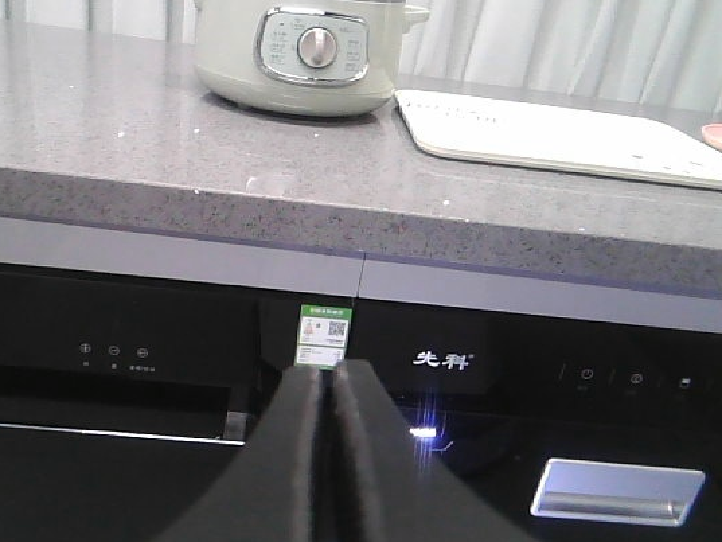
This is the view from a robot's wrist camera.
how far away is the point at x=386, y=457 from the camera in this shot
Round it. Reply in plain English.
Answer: The point at x=386, y=457 sits 9 cm from the camera.
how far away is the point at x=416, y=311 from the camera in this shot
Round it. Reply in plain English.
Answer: The point at x=416, y=311 sits 59 cm from the camera.
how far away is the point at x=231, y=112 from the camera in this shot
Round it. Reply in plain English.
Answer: The point at x=231, y=112 sits 72 cm from the camera.
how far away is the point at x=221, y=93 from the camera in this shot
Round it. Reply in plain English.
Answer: The point at x=221, y=93 sits 73 cm from the camera.
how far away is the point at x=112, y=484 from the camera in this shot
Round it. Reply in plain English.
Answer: The point at x=112, y=484 sits 64 cm from the camera.
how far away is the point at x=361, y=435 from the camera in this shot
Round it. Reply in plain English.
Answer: The point at x=361, y=435 sits 9 cm from the camera.
